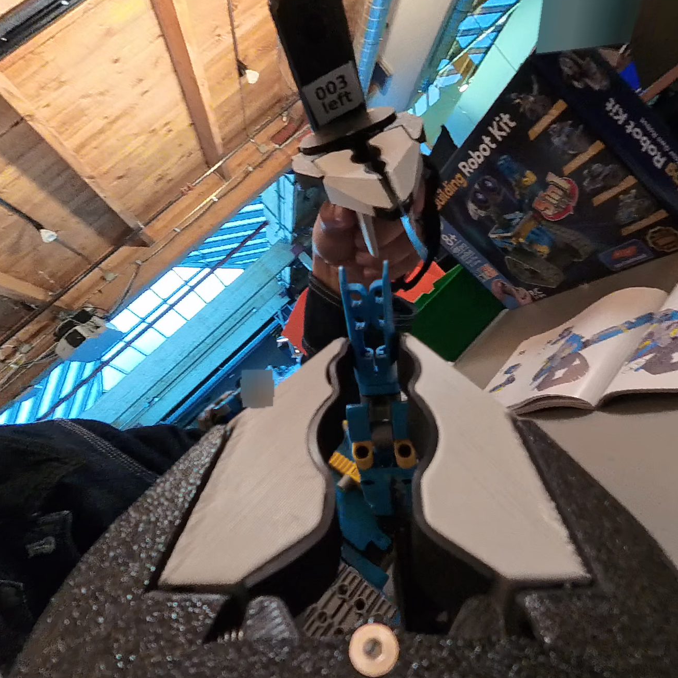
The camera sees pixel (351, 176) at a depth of 24.4cm.
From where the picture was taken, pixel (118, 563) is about 6.6cm away.
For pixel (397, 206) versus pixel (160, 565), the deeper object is pixel (397, 206).
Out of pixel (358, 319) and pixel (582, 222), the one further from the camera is pixel (582, 222).
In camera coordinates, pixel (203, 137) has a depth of 501.1cm.
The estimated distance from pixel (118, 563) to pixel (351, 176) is 22.1cm.
